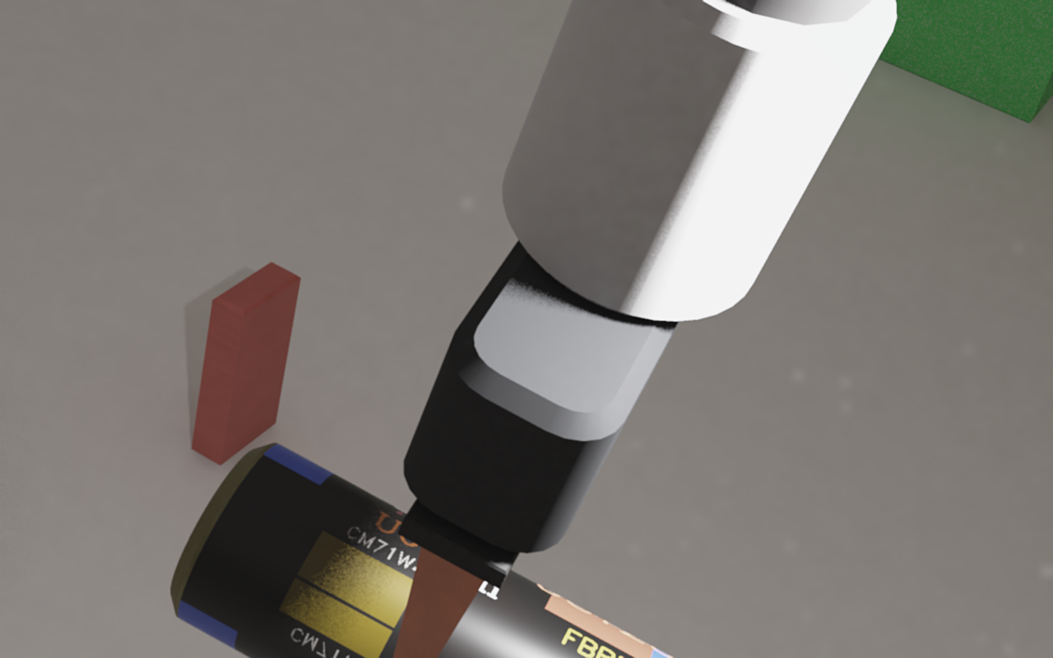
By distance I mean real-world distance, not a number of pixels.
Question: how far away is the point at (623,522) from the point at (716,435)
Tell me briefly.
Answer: 0.23 m or so.

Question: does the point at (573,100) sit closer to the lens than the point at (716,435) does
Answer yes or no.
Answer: yes

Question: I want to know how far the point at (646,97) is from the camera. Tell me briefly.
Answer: Roughly 0.31 m.

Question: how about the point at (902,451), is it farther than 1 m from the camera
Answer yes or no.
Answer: yes

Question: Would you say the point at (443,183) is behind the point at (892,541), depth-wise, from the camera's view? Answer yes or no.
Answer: yes

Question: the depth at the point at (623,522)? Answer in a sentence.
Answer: It's roughly 1.98 m from the lens.

